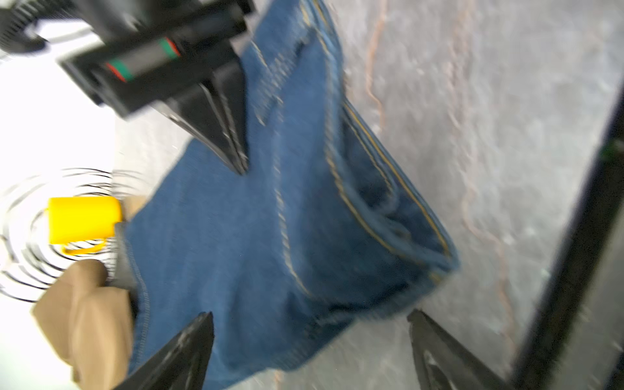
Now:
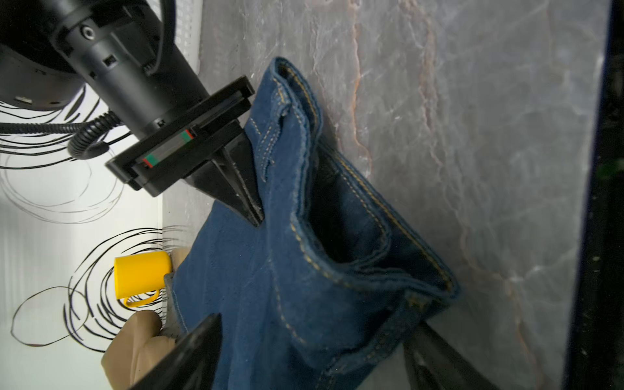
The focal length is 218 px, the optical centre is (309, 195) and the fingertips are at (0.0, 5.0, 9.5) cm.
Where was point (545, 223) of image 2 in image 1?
[547, 191]
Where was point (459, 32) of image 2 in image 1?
out of view
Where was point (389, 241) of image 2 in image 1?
[398, 198]
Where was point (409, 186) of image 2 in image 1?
[421, 146]
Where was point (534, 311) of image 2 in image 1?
[519, 268]
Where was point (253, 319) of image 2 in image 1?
[237, 268]
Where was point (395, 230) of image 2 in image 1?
[400, 189]
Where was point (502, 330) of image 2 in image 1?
[486, 284]
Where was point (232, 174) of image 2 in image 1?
[220, 110]
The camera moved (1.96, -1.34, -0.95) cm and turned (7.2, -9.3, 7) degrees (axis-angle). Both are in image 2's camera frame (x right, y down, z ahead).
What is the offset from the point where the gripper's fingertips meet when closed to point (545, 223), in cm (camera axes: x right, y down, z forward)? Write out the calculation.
In image 1: (547, 191)
Lens distortion: small
Without the rotation = (547, 191) rotated by (-7.2, 9.3, -7) degrees = (640, 183)
Shift in x = 640 − 545 = 95 px
Pixels from centre = 640 − 309 = 331 px
Depth = (focal length × move right − pixels from centre × move ahead) ÷ shift = (218 × 1.96 − 331 × (-0.95)) ÷ 95 = (427.28 − (-314.45)) ÷ 95 = 741.73 ÷ 95 = 7.8 cm
Right of the camera = (x − centre x) × depth ÷ focal length = (545 − 309) × 7.8 ÷ 218 = 8.4 cm
Down from the camera = (y − centre y) × depth ÷ focal length = (223 − 195) × 7.8 ÷ 218 = 1.0 cm
Offset = (right, down, depth) − fingertips = (8.4, 1.0, 7.8) − (0.0, 5.0, 9.5) = (8.4, -4.0, -1.7) cm
Between the fingers? no
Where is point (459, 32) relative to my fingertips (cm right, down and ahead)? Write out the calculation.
In image 1: out of view, so can't triangulate
Depth by eye ≈ 9.6 cm
Right of the camera ≈ 6.6 cm
Down from the camera ≈ -6.8 cm
Offset = (right, down, depth) − fingertips = (6.6, -6.8, 9.6) − (0.0, 5.0, 9.5) = (6.6, -11.8, 0.1) cm
Between the fingers? no
